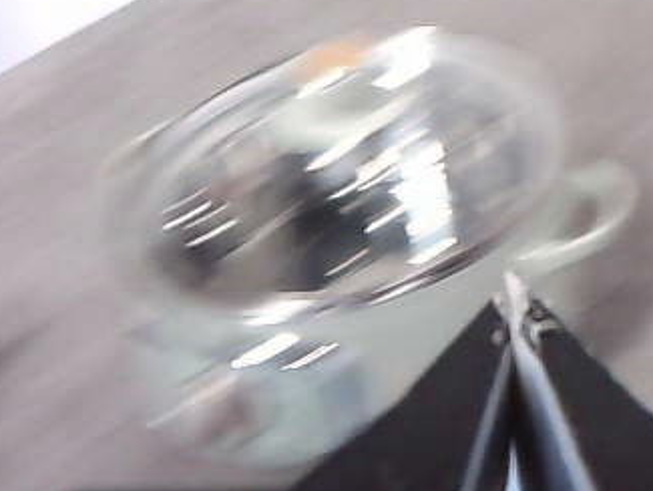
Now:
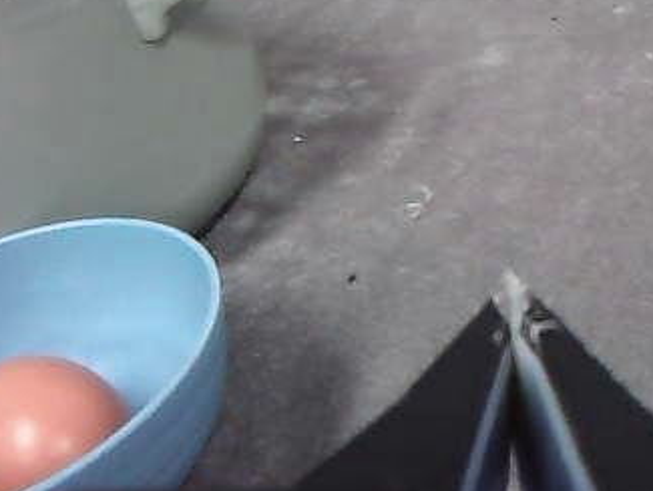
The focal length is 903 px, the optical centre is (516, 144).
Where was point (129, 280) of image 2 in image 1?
hidden
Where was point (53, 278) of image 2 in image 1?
hidden
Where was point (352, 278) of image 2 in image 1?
hidden
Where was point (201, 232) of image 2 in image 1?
hidden
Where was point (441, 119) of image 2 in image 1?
out of view
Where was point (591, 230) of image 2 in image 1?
out of view
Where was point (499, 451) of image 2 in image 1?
on the gripper
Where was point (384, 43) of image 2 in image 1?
out of view
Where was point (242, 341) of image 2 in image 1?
out of view
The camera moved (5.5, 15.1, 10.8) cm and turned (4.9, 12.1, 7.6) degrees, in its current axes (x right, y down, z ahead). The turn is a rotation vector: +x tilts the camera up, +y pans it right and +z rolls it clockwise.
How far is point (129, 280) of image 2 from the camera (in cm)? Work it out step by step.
Same point in image 1: hidden, so can't triangulate
Depth by eye ≈ 30.2 cm
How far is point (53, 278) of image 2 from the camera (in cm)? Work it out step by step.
Same point in image 1: hidden, so can't triangulate
Depth by eye ≈ 30.1 cm
